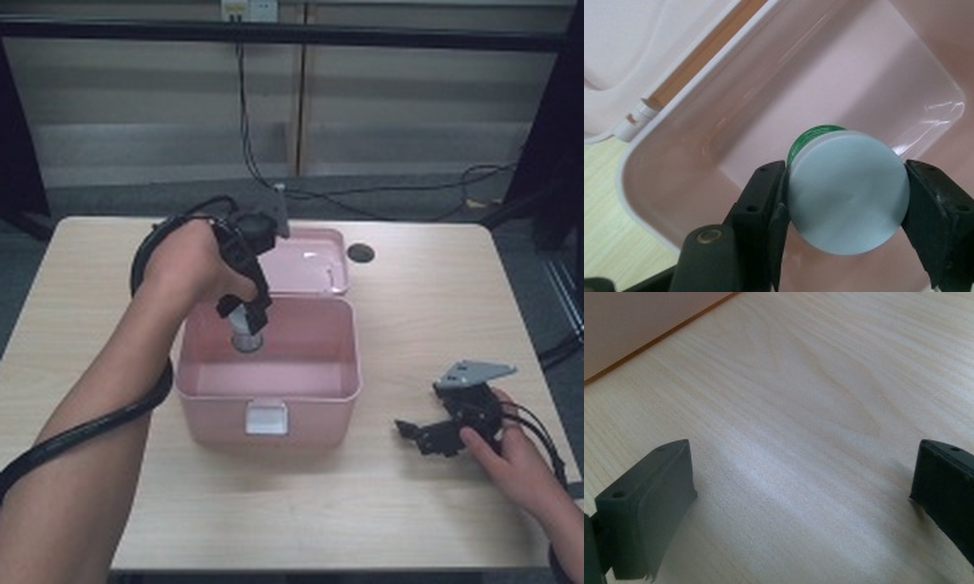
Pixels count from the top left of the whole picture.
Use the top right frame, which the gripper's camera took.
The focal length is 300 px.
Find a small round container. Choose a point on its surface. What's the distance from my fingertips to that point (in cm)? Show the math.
Where the fingertips would meet: pixel (842, 185), depth ≈ 11.4 cm
Small round container: pixel (846, 192), depth ≈ 9.4 cm
Ahead = object depth − fingertip depth = 9.4 − 11.4 = -2.0 cm
Right of the fingertips ≈ 0.0 cm
Down from the fingertips ≈ 0.1 cm
Distance = √(ahead² + right² + down²) = √((-2.0)² + 0.0² + 0.1²) = 2.0 cm
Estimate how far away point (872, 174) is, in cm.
9.4
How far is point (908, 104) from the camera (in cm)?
26.7
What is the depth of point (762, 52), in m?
0.20
